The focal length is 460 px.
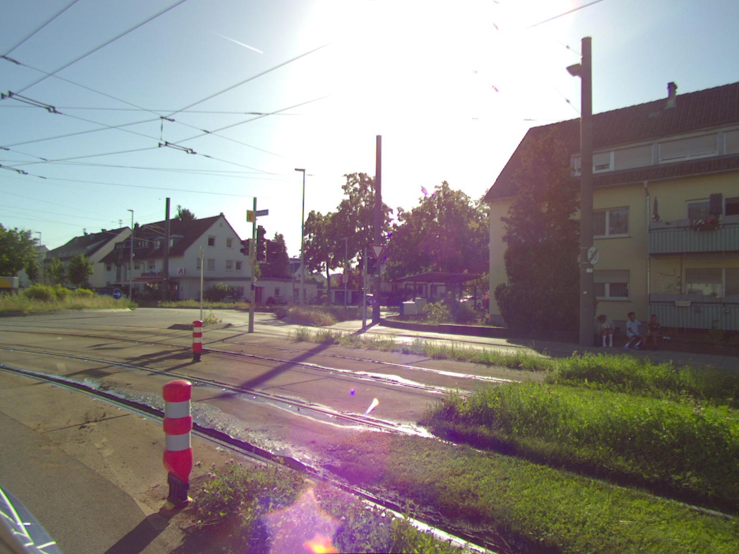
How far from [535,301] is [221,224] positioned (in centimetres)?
4832

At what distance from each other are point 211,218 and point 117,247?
21.4 m

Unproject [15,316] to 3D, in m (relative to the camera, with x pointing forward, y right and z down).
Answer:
(20.66, -15.73, 1.72)

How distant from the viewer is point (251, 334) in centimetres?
1508

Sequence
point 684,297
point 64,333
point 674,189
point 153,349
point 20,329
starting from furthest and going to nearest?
point 674,189 > point 684,297 > point 20,329 > point 64,333 > point 153,349

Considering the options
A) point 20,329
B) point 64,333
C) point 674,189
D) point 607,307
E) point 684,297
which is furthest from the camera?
point 607,307

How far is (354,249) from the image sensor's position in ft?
151

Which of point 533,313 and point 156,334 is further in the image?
point 533,313

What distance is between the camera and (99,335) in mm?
14187

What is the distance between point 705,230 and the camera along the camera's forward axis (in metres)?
17.0

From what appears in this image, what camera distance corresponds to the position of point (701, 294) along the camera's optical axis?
17055mm

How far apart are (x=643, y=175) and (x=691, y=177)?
1.71 meters

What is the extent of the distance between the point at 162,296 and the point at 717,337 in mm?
45811

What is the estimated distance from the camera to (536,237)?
17.7 m

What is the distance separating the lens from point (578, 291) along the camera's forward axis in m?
17.0

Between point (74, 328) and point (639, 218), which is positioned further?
point (639, 218)

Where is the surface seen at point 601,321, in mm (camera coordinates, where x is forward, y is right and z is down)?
(14936, 7552, 1395)

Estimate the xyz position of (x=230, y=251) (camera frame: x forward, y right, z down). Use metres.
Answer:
(58.69, -17.69, -3.18)

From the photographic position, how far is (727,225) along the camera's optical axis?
16.6 m

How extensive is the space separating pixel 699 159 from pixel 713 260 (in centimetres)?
400

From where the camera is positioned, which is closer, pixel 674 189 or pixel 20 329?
pixel 20 329

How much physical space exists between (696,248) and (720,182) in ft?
9.89

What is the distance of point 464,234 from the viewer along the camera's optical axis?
46504mm
